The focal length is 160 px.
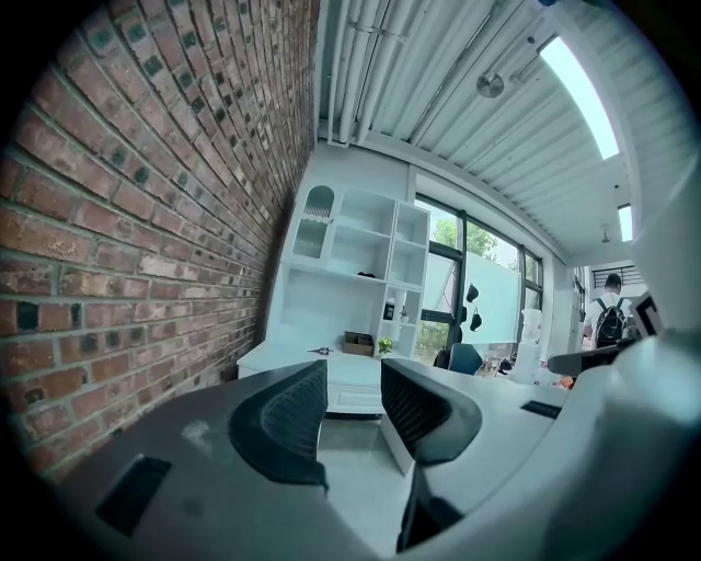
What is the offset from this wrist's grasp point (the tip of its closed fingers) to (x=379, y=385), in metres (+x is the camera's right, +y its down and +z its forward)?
(0.110, 0.412, 0.546)

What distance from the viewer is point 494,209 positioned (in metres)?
1.778

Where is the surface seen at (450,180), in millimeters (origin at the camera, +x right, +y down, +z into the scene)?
(1155, -1182, 1616)

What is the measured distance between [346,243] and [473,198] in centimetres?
180.6

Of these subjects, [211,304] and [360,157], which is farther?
[360,157]

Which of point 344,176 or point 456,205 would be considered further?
point 456,205

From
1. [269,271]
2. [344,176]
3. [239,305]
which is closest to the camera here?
[239,305]

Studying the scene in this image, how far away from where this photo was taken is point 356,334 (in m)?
1.131

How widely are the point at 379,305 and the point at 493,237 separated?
2471 millimetres

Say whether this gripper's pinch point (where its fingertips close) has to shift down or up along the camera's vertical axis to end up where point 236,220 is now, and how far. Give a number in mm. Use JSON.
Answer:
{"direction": "up", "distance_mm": 301}

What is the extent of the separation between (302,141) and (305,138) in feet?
0.171

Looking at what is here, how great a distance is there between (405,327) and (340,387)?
0.748 meters

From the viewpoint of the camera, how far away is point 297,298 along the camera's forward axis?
127.1 cm

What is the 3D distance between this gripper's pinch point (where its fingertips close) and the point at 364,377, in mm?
718

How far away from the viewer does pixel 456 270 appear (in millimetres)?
1939

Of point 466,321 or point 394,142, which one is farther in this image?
point 466,321

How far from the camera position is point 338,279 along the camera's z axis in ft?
4.386

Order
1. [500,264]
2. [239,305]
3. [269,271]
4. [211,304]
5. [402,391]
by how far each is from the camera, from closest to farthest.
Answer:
[402,391]
[211,304]
[239,305]
[269,271]
[500,264]

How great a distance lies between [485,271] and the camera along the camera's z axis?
6.728 feet

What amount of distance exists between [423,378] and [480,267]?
2670 mm

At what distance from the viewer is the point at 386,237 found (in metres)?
1.102

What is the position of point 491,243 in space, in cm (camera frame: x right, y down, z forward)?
(217.0, -57.0, 212.5)

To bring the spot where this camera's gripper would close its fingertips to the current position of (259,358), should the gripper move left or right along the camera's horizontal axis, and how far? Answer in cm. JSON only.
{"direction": "left", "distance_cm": 43.3}

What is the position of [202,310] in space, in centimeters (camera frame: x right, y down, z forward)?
(-54.4, 11.1, 47.2)

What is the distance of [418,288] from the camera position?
3.605ft

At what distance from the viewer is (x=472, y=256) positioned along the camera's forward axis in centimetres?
201.7

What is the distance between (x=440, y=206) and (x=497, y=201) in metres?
0.813
